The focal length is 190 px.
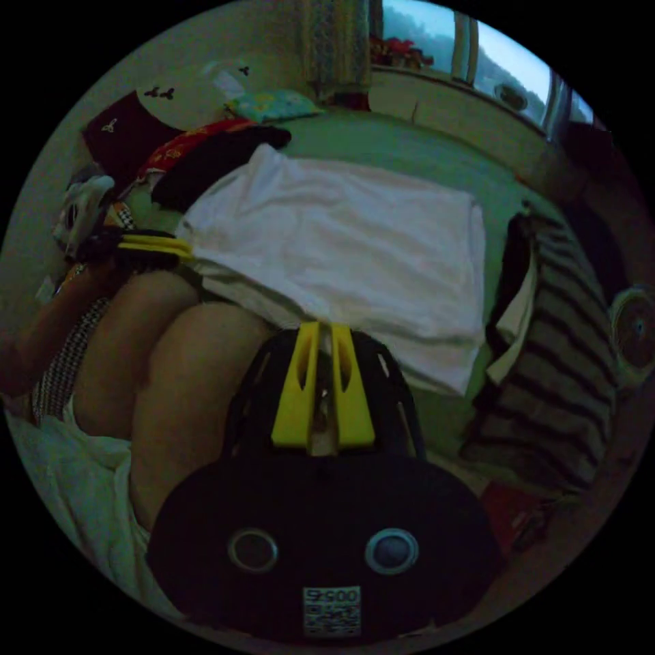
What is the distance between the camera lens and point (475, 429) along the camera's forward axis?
23.2 cm

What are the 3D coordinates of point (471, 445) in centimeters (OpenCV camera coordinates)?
(24.0, 18.6, 23.3)

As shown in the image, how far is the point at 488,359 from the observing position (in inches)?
9.54

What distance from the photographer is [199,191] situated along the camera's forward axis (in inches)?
16.44

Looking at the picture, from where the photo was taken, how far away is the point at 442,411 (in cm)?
25.0

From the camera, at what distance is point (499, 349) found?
24.1cm

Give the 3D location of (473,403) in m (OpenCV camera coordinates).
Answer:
(0.228, 0.108, 0.236)

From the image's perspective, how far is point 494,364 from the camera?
224 mm

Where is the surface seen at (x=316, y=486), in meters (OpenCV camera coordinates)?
(-0.003, 0.043, 0.044)

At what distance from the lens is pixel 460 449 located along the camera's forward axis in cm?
24.4

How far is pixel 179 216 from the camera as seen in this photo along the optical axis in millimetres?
434

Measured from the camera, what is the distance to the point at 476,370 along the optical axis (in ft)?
0.794
